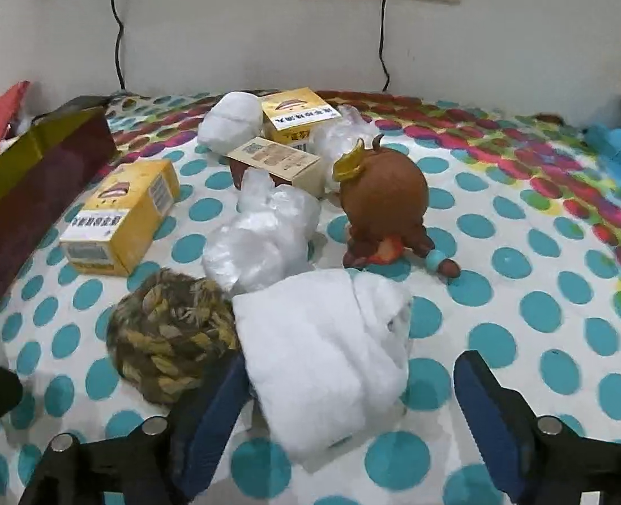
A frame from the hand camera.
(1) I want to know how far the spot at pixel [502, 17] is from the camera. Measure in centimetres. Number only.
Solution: 25.5
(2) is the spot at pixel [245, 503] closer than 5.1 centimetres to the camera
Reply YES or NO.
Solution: NO
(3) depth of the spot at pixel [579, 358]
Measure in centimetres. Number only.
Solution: 12.4
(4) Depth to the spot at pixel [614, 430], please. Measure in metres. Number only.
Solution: 0.094
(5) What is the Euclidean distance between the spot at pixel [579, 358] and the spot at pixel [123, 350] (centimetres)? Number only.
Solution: 19.5
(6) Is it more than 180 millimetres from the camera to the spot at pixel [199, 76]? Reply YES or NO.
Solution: YES
